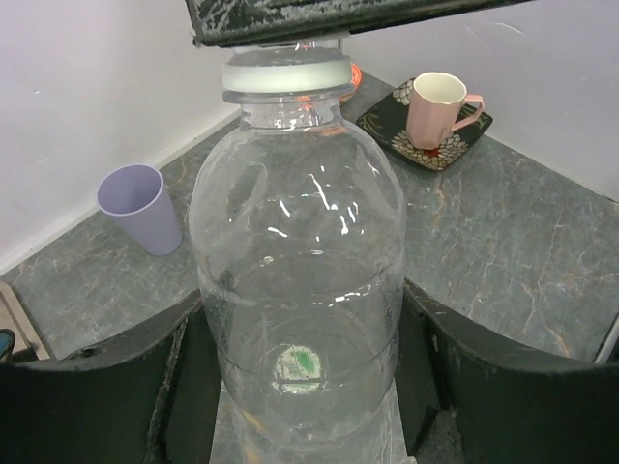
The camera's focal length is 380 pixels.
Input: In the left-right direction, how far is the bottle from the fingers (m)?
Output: 0.002 left
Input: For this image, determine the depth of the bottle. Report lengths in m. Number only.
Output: 0.084
